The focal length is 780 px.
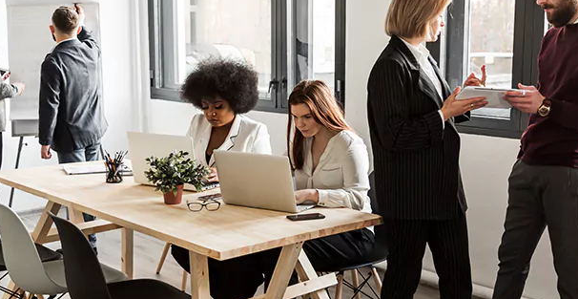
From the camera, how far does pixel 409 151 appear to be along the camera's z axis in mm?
2845

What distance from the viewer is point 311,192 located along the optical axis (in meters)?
3.10

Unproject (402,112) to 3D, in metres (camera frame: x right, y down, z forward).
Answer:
(0.41, -0.13, 2.81)

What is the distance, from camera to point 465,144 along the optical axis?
416 centimetres

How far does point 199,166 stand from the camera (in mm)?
3379

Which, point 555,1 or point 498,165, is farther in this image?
point 498,165

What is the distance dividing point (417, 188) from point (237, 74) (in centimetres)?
132

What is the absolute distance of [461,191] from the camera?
291 centimetres

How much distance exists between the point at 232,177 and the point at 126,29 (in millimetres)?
4057

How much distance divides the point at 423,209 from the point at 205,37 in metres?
3.74

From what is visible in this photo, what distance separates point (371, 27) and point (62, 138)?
204cm

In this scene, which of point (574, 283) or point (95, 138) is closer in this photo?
point (574, 283)

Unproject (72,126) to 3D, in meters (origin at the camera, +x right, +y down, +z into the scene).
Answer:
(-1.35, -0.14, 4.90)

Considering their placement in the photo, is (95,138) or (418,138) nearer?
(418,138)

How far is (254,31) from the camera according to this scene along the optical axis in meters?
5.70

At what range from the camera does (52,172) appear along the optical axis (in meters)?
4.00

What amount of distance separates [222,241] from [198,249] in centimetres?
10

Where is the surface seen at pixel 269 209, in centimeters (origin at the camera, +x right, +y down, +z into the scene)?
(-8, 23, 303)

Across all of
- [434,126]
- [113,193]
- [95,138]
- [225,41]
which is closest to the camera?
[434,126]

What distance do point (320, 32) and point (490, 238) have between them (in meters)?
1.85

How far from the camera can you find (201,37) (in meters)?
6.28

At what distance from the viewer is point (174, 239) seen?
263 centimetres

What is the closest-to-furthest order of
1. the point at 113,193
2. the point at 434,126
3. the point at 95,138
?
the point at 434,126, the point at 113,193, the point at 95,138
